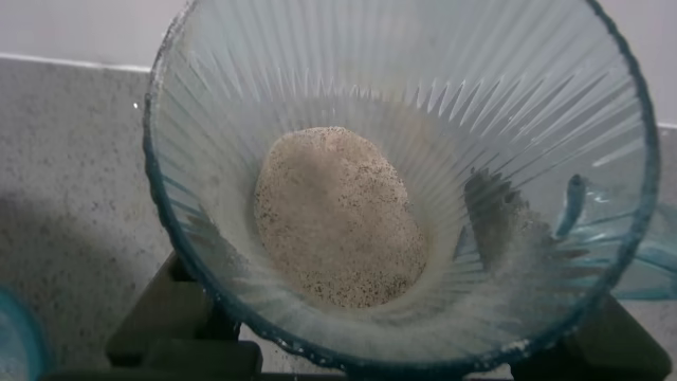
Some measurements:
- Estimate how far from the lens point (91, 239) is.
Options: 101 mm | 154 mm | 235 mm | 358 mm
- 235 mm
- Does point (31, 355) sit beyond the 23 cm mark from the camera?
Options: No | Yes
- No
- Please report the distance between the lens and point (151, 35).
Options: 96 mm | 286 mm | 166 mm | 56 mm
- 286 mm
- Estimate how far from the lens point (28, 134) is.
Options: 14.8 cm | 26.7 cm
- 26.7 cm
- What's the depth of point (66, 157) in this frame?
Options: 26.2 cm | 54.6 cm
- 26.2 cm
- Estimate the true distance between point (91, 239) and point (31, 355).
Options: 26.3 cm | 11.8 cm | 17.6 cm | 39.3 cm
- 11.8 cm
